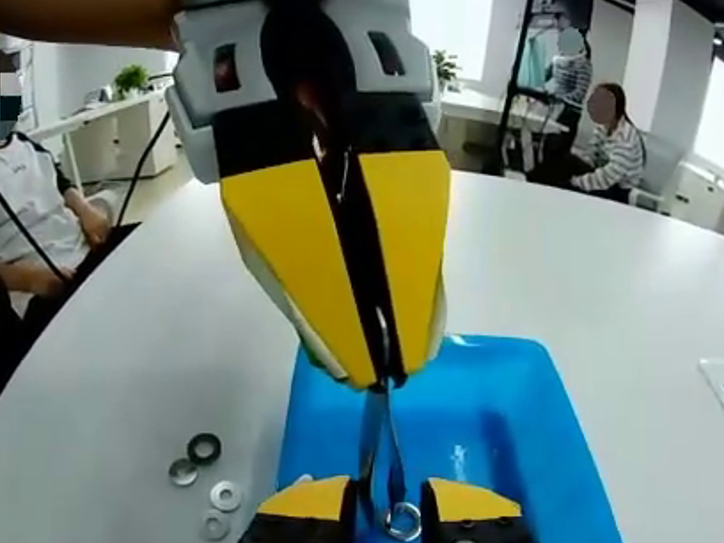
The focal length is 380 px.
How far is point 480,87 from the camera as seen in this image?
3681mm

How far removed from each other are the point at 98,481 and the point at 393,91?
21.9 centimetres

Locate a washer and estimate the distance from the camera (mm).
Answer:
(405, 522), 139 mm

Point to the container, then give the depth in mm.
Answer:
(515, 412), 178 mm

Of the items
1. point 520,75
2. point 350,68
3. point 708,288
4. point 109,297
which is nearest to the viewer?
point 350,68

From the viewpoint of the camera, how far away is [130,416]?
0.177 meters

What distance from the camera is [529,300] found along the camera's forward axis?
0.977ft

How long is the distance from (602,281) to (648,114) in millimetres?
3934

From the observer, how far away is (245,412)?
7.50 inches

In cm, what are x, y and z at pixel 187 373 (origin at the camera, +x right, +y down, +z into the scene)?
(-11.1, 6.1, 21.1)

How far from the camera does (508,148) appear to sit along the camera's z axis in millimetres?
2062

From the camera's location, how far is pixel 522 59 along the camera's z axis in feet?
4.712

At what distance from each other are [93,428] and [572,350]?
0.330 metres

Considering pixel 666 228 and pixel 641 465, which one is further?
pixel 666 228

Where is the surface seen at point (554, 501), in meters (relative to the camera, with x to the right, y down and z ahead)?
(0.083, 0.099, 0.125)

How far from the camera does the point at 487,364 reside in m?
0.181

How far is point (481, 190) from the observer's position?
534 millimetres

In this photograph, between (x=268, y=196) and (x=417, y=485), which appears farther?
(x=417, y=485)

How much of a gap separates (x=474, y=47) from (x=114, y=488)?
4417 mm
